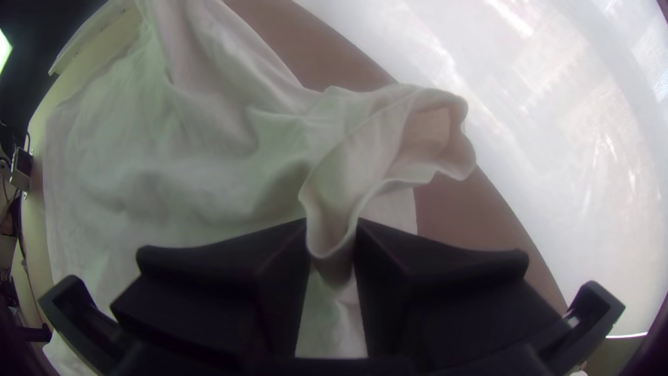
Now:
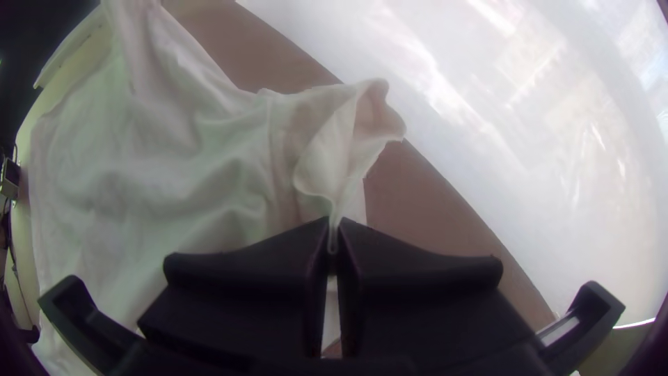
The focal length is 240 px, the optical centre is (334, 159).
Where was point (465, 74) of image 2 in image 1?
[483, 74]
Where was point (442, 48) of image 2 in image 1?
[461, 48]
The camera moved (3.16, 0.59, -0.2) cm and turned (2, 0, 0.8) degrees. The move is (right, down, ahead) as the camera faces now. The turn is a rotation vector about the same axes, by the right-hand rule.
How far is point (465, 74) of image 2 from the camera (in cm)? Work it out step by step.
Same point in image 1: (483, 74)
Lens distortion: too large to triangulate
Depth ≈ 33.3 cm
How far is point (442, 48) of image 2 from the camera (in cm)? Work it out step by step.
Same point in image 1: (461, 48)
Lens distortion: too large to triangulate
Depth ≈ 34.1 cm
